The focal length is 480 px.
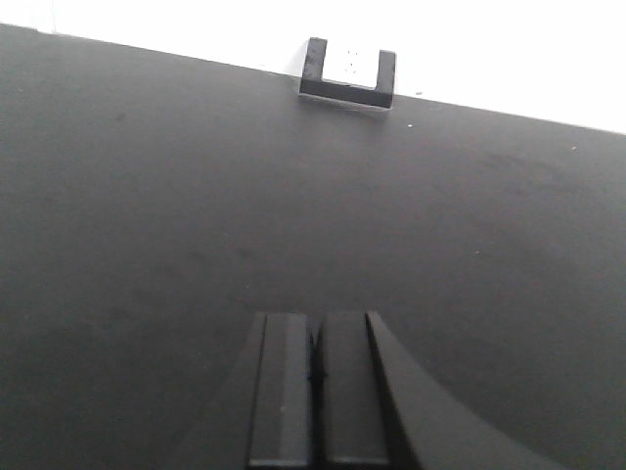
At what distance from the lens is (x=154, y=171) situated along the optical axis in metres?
0.47

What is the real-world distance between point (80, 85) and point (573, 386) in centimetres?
63.0

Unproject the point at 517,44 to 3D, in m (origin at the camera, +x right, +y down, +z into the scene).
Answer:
(0.326, -0.282, 0.791)

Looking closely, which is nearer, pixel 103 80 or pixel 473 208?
pixel 473 208

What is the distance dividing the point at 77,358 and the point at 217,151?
30.3 centimetres

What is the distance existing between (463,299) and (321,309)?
0.12 metres

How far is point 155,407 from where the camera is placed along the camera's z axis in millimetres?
260

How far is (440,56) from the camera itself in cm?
80.5

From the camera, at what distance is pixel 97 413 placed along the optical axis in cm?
25.2

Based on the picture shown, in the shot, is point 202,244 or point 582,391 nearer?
point 582,391

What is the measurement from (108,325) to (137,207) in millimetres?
140

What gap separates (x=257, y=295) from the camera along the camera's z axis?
34.8cm

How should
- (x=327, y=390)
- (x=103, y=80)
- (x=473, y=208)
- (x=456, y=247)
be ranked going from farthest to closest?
1. (x=103, y=80)
2. (x=473, y=208)
3. (x=456, y=247)
4. (x=327, y=390)

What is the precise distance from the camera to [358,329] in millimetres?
106

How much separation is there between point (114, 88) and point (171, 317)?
439 mm

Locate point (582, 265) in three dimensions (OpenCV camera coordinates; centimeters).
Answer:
(24.9, 4.3, 45.9)

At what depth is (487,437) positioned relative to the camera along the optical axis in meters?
0.07

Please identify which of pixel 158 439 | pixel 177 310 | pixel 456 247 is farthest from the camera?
pixel 456 247

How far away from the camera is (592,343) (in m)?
0.37

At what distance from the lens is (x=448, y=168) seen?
602 millimetres

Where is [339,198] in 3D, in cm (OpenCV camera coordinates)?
(2.5, -2.2, 49.2)

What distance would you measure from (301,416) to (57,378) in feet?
0.78

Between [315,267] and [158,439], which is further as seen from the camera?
[315,267]
